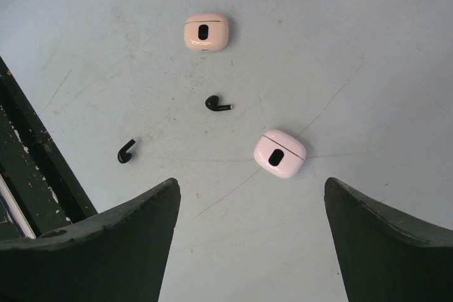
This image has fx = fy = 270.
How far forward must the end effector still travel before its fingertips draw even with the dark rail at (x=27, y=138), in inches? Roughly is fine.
Roughly 6 inches.
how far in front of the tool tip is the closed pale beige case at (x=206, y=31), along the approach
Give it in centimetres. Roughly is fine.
Approximately 23 centimetres.
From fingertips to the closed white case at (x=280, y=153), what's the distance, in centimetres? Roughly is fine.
14 centimetres.
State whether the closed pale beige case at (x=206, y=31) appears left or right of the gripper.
Should be left.
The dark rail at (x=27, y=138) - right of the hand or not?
Nope
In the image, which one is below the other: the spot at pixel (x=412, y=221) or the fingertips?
The spot at pixel (x=412, y=221) appears below the fingertips in the image.
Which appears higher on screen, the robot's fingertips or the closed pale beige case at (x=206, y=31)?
The closed pale beige case at (x=206, y=31) is higher in the frame.
